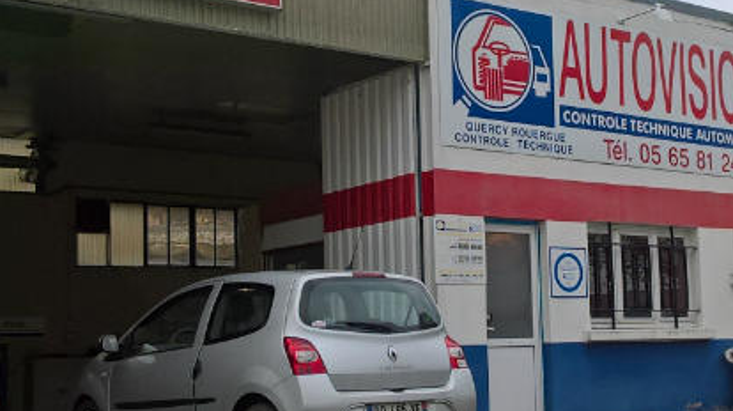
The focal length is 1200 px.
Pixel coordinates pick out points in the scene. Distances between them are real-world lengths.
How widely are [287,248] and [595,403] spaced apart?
14.9 feet

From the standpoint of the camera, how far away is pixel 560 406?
12.4m

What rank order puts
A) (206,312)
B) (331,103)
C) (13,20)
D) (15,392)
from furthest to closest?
(15,392)
(331,103)
(13,20)
(206,312)

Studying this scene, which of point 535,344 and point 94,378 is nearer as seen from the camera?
point 94,378

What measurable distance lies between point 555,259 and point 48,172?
333 inches

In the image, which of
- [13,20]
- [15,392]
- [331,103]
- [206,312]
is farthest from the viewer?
[15,392]

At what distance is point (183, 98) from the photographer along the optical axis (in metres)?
15.2

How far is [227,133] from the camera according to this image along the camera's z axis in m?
17.2

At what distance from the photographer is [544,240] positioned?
1258 cm

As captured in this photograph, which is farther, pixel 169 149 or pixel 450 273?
pixel 169 149

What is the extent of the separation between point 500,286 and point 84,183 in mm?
7852

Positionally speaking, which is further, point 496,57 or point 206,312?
point 496,57

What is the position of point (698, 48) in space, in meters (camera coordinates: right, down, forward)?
(4.01, -1.90, 14.31)

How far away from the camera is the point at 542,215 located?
41.2 feet

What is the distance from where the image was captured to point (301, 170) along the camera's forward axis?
63.9 ft

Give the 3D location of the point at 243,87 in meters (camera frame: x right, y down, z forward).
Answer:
(-1.41, -1.36, 14.22)

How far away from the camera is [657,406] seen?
1329 centimetres

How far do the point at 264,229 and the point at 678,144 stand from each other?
5.50 metres

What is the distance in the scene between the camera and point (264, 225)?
16385mm

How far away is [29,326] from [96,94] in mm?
4099

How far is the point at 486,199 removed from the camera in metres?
12.1

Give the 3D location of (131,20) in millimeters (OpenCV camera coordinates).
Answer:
(-1993, -1582, 10630)

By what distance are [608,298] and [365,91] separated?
11.6 feet
